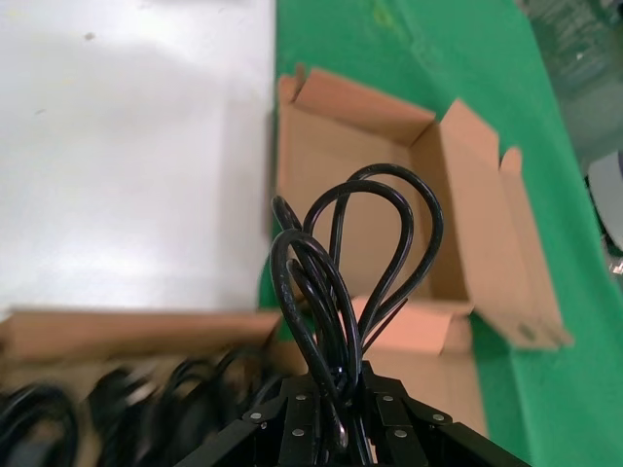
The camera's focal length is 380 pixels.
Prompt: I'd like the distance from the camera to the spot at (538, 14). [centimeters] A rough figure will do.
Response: around 316 cm

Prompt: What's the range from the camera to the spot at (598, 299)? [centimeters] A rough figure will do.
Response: around 57 cm

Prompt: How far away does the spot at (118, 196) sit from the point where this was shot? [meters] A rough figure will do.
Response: around 0.33 m

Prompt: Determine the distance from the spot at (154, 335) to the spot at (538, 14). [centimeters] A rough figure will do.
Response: around 401 cm

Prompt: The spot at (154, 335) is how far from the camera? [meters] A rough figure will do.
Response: around 0.27 m

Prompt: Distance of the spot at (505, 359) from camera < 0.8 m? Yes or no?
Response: yes

